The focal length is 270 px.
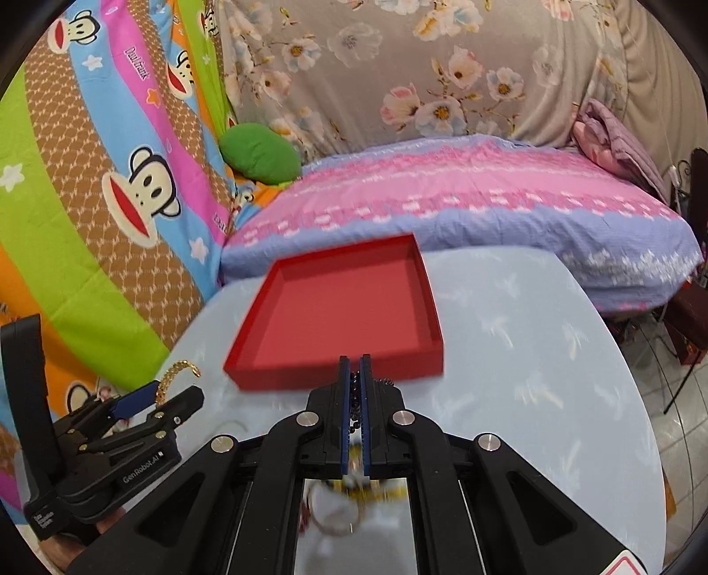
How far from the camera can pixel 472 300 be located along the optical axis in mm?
335

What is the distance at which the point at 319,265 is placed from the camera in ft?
1.514

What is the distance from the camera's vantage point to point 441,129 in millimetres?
981

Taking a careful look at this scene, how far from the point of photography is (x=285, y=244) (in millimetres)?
544

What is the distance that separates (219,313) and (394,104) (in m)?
1.034

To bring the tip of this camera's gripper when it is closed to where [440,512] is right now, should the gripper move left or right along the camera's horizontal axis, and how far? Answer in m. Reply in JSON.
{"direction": "right", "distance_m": 0.017}

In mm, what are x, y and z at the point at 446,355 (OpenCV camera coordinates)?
(99, 62, 281)

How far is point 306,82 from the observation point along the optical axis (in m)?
0.873

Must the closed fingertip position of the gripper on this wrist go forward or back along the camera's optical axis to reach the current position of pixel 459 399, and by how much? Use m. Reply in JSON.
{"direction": "forward", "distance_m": 0.108}

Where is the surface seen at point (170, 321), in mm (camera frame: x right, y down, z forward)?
(-343, 44, 424)

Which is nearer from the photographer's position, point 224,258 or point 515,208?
point 515,208

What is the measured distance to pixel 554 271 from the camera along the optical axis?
0.335 m

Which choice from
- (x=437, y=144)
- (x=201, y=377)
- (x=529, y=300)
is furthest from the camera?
(x=437, y=144)

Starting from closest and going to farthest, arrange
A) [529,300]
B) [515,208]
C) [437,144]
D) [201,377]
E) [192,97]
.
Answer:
[529,300] < [201,377] < [515,208] < [192,97] < [437,144]

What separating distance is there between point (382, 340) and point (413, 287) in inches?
4.07

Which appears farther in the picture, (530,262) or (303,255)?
(303,255)

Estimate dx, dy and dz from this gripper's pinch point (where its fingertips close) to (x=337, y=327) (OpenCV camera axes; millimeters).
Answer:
(-25, 3, 232)

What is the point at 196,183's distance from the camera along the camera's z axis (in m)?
0.559

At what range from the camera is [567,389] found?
201 millimetres

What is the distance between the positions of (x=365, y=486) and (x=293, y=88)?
4.228ft

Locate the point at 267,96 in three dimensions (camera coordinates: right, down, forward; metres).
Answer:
(-0.374, -0.859, 0.897)

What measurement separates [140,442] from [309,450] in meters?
0.110

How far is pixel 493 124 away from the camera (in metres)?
0.900

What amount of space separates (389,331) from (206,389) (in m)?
0.261

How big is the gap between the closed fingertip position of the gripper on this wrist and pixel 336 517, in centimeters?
15.5

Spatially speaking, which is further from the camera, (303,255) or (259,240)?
(259,240)

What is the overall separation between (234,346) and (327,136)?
43.08 inches
